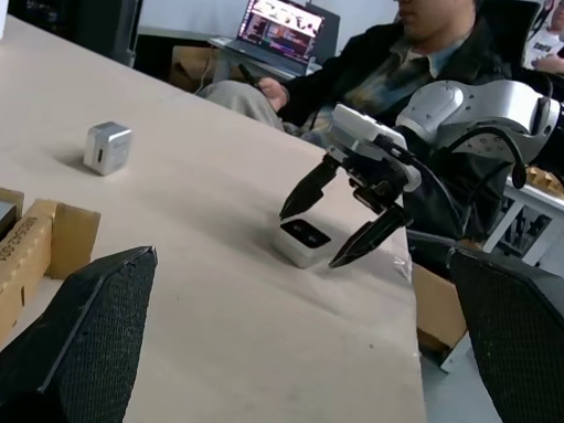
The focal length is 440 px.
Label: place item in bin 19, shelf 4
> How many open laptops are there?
There is one open laptop.
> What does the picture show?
A robot arm's gripper reaches around a small white block with a black top on a pale table, with another small block nearby and a person and laptop in the background.
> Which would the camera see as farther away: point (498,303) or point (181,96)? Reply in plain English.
I think point (181,96).
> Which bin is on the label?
Bin 19
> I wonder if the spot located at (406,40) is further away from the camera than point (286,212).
yes
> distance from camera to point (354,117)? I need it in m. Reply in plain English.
About 0.377 metres from the camera.
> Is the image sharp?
No, it looks somewhat soft and grainy.
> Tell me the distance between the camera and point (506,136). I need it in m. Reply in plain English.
0.378 metres.
